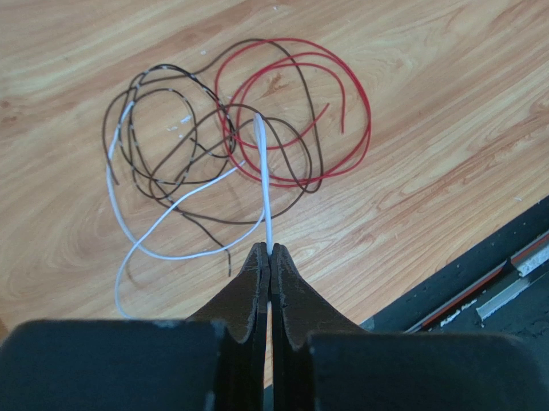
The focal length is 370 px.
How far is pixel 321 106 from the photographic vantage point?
302mm

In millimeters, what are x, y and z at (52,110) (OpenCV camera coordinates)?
(-160, -69, 265)

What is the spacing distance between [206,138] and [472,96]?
0.237m

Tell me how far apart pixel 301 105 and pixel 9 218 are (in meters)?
0.231

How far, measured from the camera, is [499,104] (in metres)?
0.333

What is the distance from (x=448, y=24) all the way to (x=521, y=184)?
0.158 m

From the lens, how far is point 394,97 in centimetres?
31.4

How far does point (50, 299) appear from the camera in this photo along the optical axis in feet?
0.858

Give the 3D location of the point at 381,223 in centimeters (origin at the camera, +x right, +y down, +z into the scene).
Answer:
(8.9, 1.5, 30.9)

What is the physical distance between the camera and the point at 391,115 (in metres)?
0.314

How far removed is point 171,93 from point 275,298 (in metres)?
0.231

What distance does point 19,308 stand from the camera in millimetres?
258

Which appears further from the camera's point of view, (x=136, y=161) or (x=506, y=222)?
(x=506, y=222)

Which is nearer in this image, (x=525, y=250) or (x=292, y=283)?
(x=292, y=283)

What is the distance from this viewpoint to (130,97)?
0.904 ft

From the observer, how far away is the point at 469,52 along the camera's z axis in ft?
1.079

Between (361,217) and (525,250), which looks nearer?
(361,217)

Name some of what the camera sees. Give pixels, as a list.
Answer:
- white cable (184, 257)
